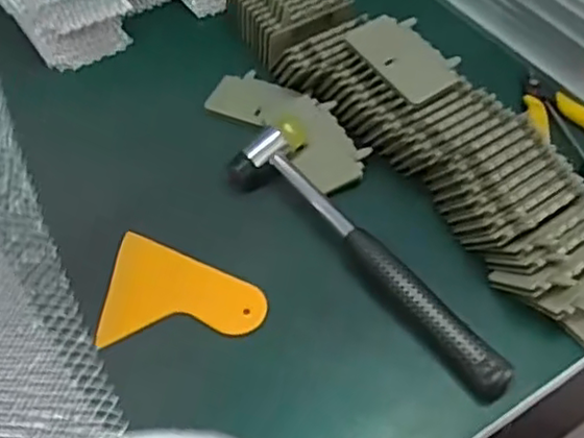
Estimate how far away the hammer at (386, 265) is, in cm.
46.6
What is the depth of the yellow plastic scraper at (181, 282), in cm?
45.1
